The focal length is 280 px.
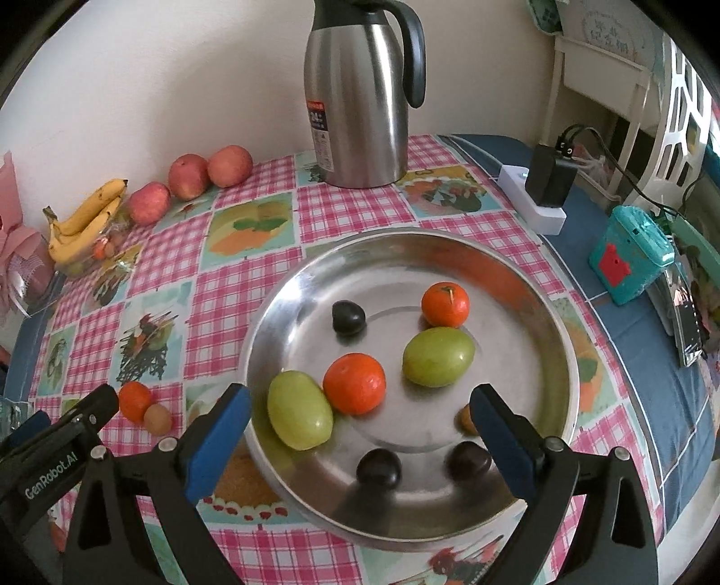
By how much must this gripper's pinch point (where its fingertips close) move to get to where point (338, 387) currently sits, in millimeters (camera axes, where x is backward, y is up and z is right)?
(-33, -10, -14)

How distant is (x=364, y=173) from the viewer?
0.312 m

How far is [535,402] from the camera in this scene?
161mm

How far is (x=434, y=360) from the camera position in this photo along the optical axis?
0.535 feet

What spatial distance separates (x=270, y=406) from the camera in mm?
155

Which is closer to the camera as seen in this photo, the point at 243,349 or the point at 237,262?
the point at 243,349

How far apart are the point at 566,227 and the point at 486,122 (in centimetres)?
30.3

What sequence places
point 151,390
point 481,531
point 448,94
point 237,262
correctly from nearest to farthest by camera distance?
1. point 481,531
2. point 151,390
3. point 237,262
4. point 448,94

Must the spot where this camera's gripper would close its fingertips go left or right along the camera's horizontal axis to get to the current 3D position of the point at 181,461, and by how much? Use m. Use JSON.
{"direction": "left", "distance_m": 0.052}

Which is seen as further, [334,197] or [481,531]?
[334,197]

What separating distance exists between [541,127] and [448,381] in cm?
61.7

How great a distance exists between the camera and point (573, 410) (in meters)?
0.129

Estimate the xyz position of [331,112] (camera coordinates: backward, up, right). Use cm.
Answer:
(-25.1, 22.0, -3.0)

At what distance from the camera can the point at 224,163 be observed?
0.335m

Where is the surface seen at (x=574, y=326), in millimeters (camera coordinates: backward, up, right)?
(-197, -15, 198)

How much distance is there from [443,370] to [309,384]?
0.268ft

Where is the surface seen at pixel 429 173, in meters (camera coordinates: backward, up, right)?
(-0.343, 0.190, 0.099)

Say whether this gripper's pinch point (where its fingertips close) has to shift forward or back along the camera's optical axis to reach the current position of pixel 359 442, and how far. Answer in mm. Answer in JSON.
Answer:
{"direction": "forward", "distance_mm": 39}

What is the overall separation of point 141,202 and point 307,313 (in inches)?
14.44

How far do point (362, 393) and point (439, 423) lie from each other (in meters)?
0.061

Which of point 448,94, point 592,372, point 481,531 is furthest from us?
point 448,94

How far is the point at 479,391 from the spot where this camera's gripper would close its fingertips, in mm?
56

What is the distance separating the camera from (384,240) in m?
0.229

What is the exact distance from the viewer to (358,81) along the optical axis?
222 mm

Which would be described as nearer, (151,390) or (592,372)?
(592,372)

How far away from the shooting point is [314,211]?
304 millimetres

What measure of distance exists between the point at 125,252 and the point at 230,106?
291 millimetres
